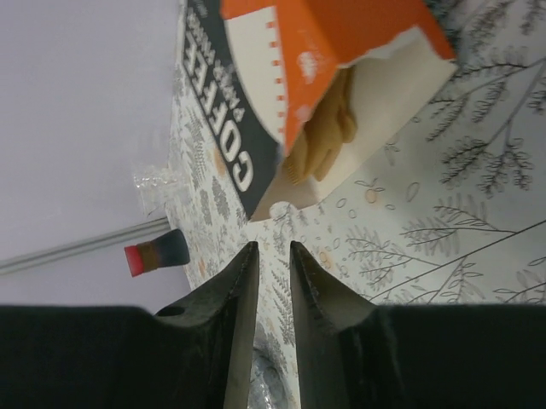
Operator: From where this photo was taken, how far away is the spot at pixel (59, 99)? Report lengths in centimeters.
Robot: 46.0
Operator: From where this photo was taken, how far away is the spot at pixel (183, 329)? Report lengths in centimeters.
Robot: 4.1
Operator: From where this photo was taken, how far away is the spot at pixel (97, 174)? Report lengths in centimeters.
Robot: 66.9
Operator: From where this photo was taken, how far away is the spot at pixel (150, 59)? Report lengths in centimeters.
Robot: 45.8
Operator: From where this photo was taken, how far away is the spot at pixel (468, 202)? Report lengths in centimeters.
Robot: 13.6
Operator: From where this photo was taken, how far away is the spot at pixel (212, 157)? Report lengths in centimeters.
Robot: 42.9
